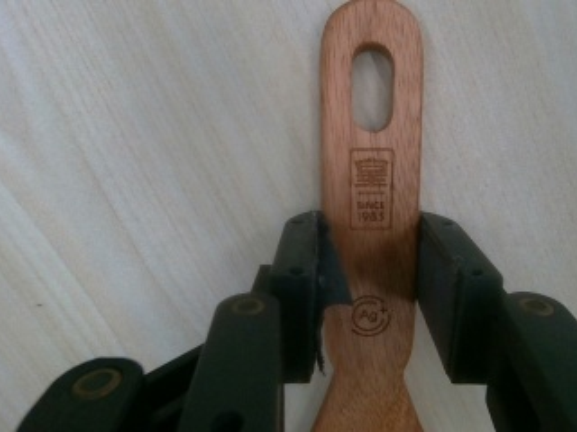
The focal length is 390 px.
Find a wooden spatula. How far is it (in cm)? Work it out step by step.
Position in the image: (370, 159)
Opposite edges: (324, 215), (416, 216)
Apparent size = sqrt((416 - 324)**2 + (216 - 215)**2) = 92 px
True size ~ 2.1 cm
Distance = focal length * true size / apparent size = 390 * 2.1 / 92 = 8.9 cm
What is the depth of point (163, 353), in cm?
12.1
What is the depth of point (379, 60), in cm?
8.6
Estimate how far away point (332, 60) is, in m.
0.082
